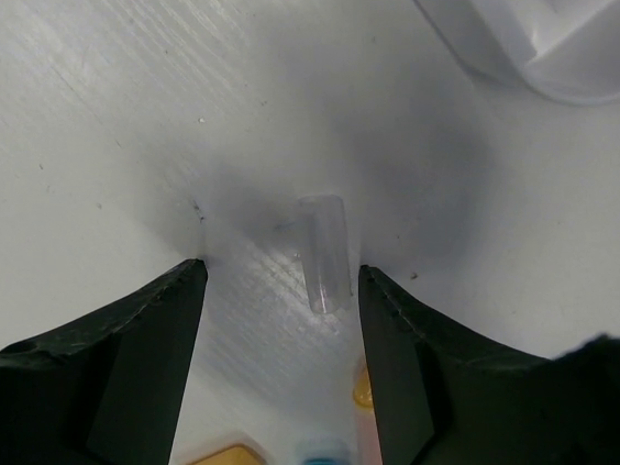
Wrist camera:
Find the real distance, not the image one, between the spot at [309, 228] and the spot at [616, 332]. 119 mm or so.
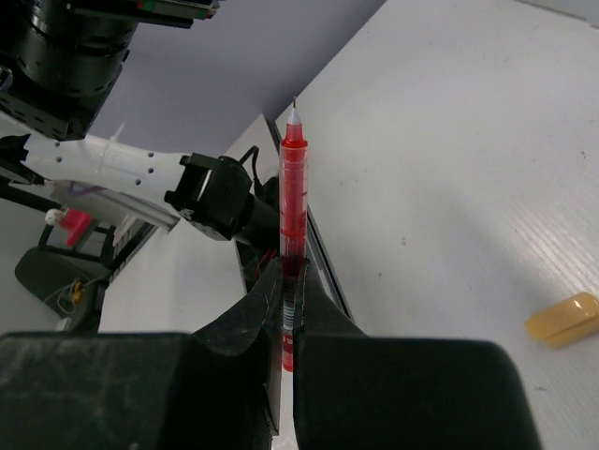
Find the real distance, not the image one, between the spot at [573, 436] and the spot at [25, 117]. 411 mm or so.
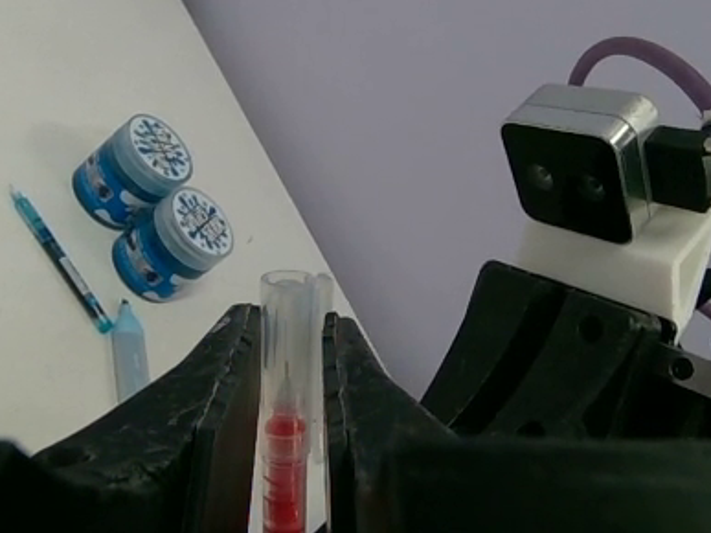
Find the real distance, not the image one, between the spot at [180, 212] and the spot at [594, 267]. 360 mm or so.
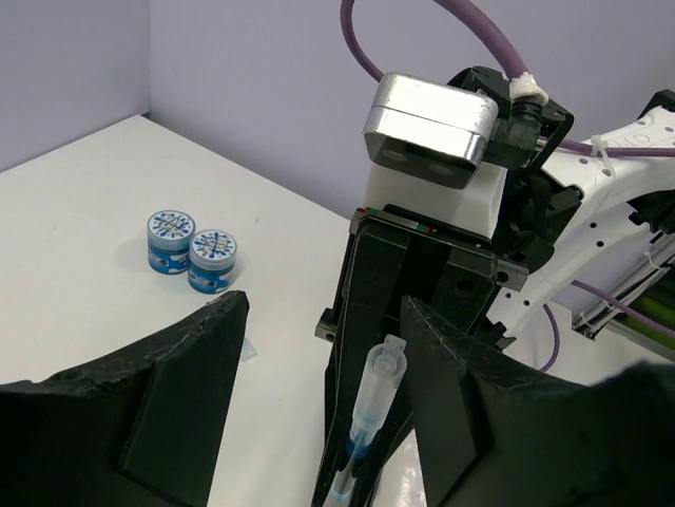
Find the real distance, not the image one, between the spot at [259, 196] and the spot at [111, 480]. 749 mm or so.
